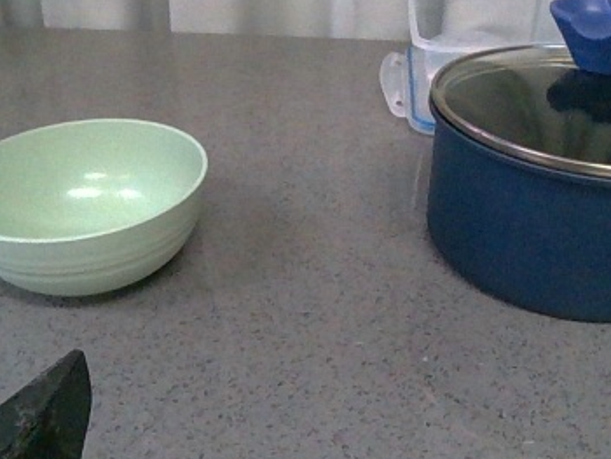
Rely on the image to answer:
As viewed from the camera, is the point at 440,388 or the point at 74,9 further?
the point at 74,9

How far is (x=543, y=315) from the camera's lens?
1.163 ft

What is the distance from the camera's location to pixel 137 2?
789mm

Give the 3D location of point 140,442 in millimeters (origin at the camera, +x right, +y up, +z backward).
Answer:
(-67, -87, -285)

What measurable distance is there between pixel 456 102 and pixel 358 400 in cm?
16.0

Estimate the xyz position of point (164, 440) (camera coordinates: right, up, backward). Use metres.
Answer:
(-0.057, -0.086, -0.286)

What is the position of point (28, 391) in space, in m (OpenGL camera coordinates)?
(-0.035, -0.021, -0.088)

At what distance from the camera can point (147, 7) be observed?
80.1 cm

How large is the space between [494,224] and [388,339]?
0.255 ft

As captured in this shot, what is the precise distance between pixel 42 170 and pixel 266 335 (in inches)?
7.02

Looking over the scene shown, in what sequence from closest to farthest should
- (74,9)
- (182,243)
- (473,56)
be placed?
(182,243) → (473,56) → (74,9)

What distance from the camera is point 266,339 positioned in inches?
13.37

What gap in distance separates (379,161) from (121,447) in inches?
11.45

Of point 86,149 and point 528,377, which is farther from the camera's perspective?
point 86,149

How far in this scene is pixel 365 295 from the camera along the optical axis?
0.368 metres

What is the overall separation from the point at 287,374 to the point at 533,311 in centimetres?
13.3

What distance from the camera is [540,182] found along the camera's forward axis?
0.315 metres

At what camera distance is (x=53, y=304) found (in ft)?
1.186

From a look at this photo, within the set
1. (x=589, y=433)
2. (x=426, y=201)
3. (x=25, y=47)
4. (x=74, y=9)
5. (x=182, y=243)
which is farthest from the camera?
(x=74, y=9)

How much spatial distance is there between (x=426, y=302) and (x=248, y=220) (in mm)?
127

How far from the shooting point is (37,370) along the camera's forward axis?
12.59 inches

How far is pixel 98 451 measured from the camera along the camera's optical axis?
281 mm

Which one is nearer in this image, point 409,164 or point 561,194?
point 561,194
